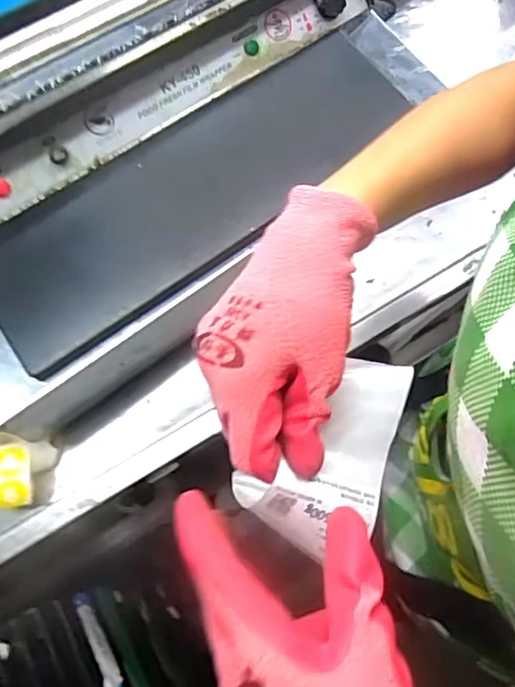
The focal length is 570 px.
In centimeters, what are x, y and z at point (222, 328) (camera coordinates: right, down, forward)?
(-1.5, -0.9, 26.3)

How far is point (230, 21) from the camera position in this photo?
484 mm

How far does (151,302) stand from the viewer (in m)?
0.458

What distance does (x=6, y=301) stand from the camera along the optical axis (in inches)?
17.60

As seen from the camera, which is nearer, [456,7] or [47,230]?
[47,230]

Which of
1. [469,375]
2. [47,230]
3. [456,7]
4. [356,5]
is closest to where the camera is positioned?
[469,375]

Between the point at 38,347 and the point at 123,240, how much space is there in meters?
0.103

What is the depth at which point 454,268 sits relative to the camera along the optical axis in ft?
1.766

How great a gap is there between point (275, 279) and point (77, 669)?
40.5 centimetres

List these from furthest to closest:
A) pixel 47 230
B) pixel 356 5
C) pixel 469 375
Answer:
1. pixel 356 5
2. pixel 47 230
3. pixel 469 375

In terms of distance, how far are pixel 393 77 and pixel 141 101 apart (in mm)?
231

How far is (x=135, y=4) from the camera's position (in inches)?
18.33

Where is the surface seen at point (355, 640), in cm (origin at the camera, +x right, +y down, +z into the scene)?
(3.9, 11.2, 23.2)

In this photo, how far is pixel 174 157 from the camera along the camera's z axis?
0.471m

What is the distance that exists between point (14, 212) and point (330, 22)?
33.5 centimetres

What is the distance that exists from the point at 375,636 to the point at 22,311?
34.1 centimetres

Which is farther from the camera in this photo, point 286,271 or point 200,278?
point 200,278

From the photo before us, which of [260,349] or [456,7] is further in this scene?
[456,7]

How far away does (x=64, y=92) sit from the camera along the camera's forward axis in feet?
1.428

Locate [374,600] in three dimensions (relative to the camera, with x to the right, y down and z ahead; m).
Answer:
(0.048, 0.101, 0.239)

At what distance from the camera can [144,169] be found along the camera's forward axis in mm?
470

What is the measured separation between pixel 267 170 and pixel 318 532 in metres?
0.305

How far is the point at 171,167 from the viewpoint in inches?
18.49
